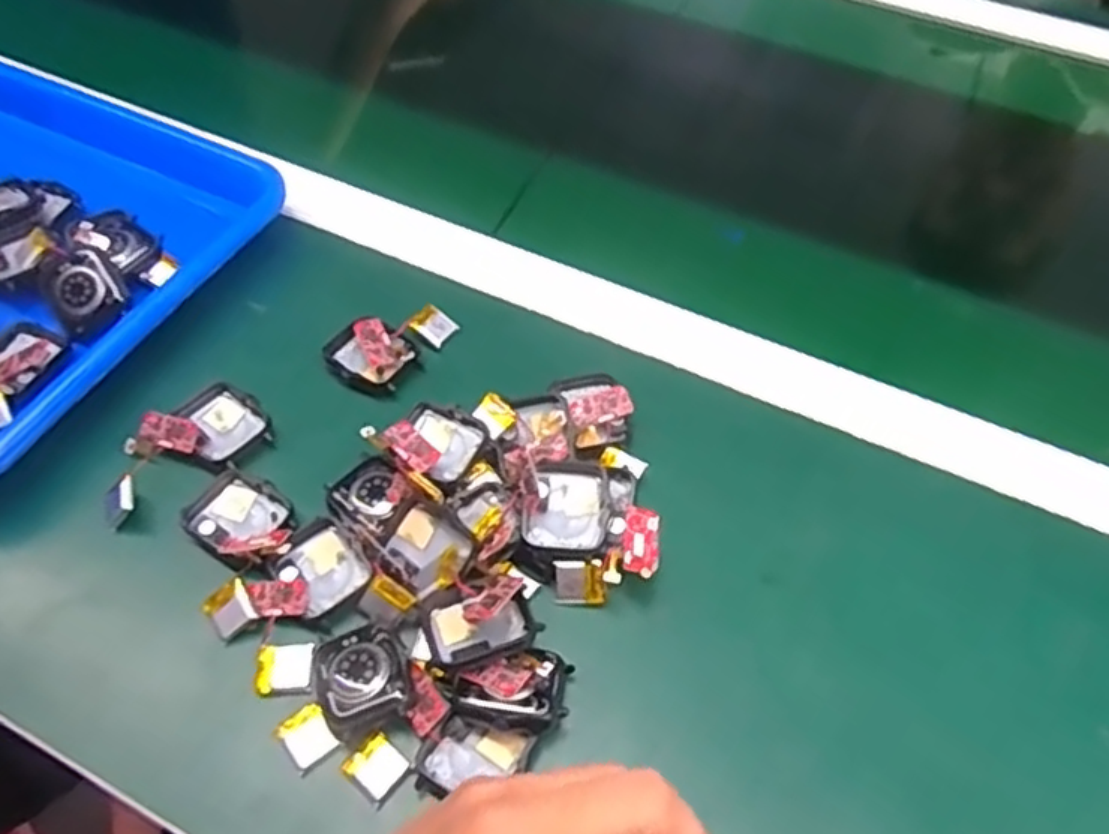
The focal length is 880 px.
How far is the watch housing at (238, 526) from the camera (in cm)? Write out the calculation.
Opposite edges: (208, 488), (276, 555)
Actual size ≈ 4.4 cm
Size in the image = √((276 − 208)² + (555 − 488)²) = 95 px
Depth = focal length × actual size / size in the image = 880 × 4.4 / 95 = 40.8 cm
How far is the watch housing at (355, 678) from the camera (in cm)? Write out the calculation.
Opposite edges: (340, 634), (386, 725)
Actual size ≈ 4.1 cm
Size in the image = √((386 − 340)² + (725 − 634)²) = 102 px
Depth = focal length × actual size / size in the image = 880 × 4.1 / 102 = 35.4 cm
